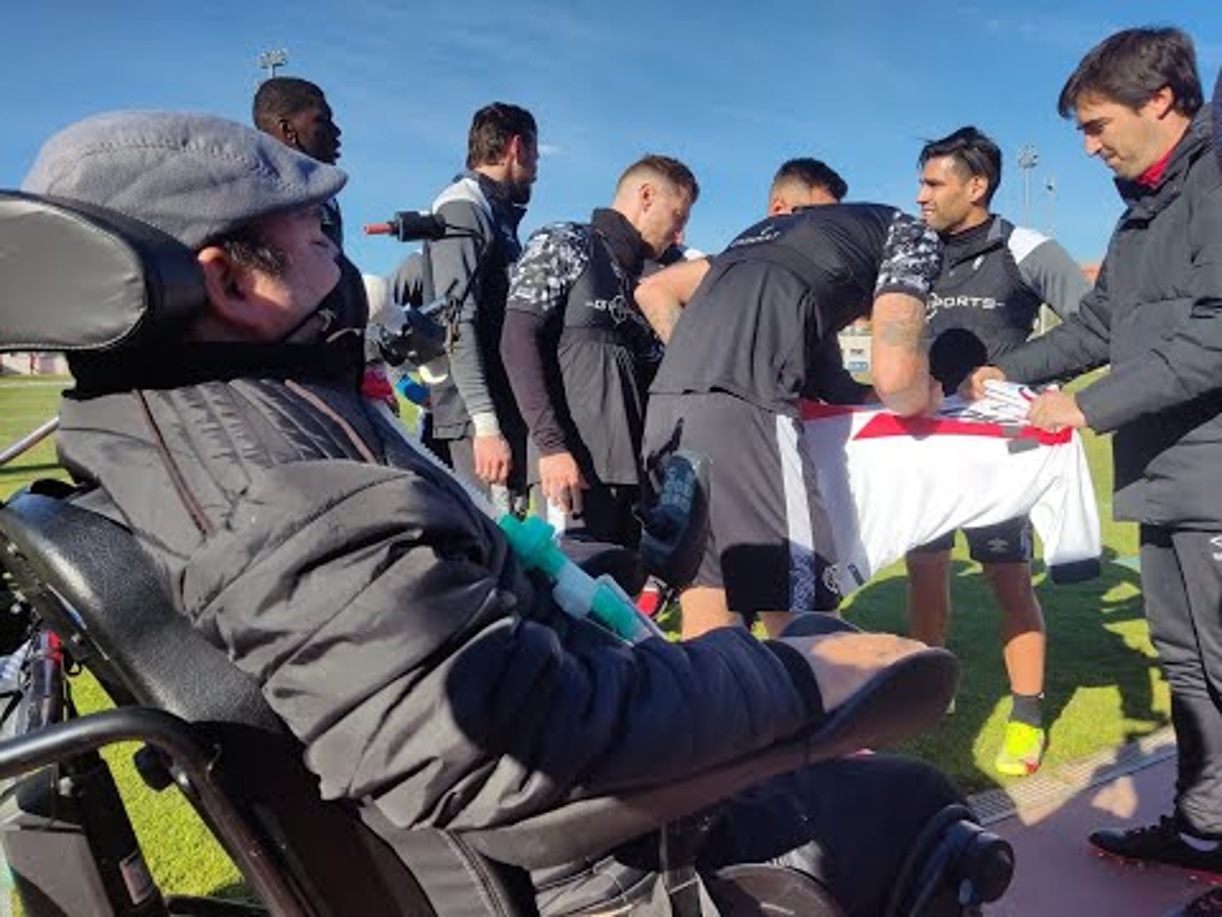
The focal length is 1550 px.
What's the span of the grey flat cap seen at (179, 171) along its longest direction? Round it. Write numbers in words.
twenty-six centimetres
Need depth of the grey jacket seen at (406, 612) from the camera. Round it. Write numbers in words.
one hundred twenty-one centimetres
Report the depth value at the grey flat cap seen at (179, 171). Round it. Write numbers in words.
one hundred thirty-two centimetres
